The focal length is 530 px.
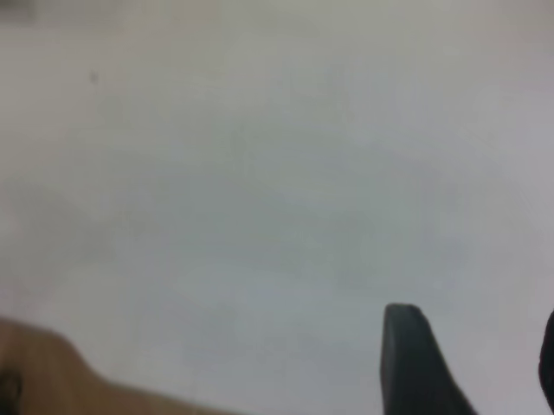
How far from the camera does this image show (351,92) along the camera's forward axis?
0.53m

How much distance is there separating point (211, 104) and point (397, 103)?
0.18 meters

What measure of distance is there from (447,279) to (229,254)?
7.33 inches

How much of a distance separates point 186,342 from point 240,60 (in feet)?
0.94

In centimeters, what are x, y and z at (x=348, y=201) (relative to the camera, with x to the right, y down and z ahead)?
(6.9, -1.0, 47.6)

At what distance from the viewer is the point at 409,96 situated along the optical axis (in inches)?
20.75

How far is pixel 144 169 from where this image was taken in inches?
18.82

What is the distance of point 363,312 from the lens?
0.43 meters

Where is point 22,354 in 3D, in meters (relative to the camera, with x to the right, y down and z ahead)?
(-0.190, 0.109, 0.406)

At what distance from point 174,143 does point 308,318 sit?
203mm

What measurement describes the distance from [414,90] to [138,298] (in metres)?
0.33

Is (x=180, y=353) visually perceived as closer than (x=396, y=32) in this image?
Yes

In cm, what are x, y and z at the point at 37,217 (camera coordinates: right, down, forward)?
(-20.0, 0.5, 45.4)

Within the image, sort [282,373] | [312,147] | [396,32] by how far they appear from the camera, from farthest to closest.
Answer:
[396,32] → [312,147] → [282,373]

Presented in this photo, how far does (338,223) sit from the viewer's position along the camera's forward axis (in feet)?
1.53

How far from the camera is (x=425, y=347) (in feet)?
0.34

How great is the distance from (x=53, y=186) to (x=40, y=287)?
0.303 feet

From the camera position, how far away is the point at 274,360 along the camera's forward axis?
1.353 ft

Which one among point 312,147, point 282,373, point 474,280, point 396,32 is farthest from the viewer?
point 396,32

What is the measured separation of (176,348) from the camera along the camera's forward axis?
0.41 m

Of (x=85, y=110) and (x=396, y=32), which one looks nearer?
(x=85, y=110)

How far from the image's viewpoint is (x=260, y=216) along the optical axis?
465 millimetres

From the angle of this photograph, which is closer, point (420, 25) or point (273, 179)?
point (273, 179)
